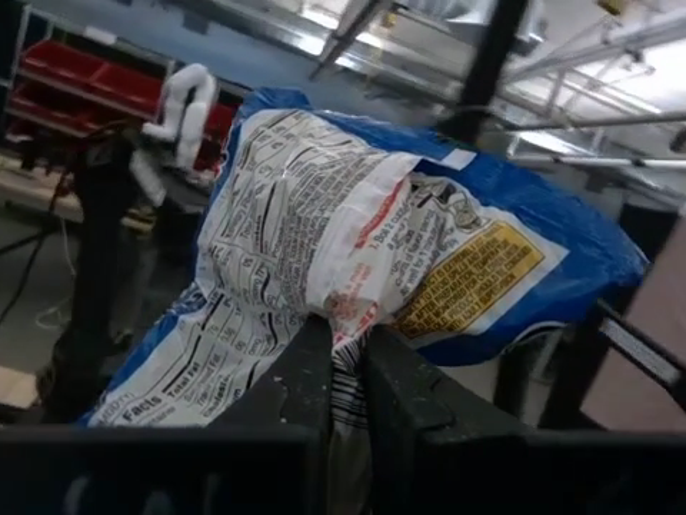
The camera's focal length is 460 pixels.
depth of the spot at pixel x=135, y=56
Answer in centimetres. 370.7 cm
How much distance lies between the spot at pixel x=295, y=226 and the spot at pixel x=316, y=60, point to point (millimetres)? 4492 mm
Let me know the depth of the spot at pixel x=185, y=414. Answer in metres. 0.119 m
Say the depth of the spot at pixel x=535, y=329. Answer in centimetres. 11.3 cm
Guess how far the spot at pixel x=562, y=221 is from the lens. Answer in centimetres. 12.0 cm
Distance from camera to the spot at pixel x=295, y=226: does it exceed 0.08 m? Yes
